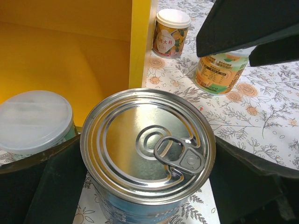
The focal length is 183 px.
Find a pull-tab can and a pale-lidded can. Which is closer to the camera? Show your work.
Pull-tab can: pixel (140, 126), depth ≈ 12.1 cm
Pale-lidded can: pixel (35, 119), depth ≈ 16.2 cm
Compare the depths: 12.1 < 16.2
Answer: pull-tab can
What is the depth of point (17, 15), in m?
0.361
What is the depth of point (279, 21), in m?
0.064
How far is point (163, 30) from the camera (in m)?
0.335
